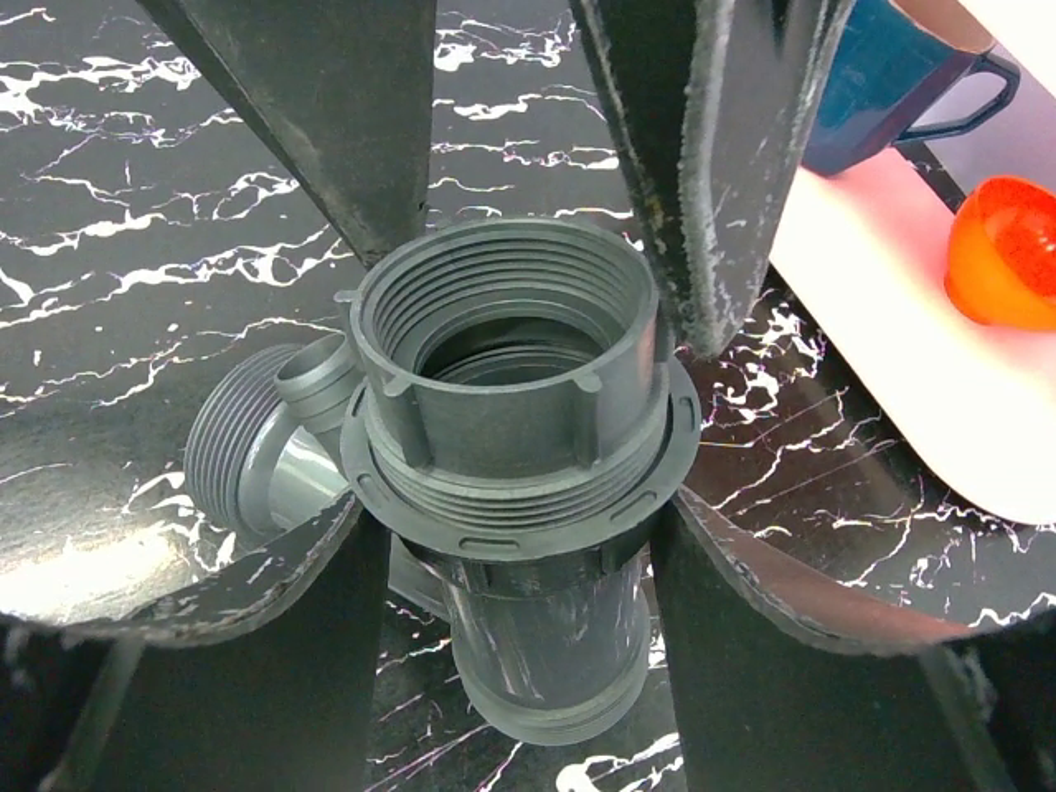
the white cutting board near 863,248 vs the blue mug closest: the blue mug
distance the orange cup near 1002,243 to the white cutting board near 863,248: 86mm
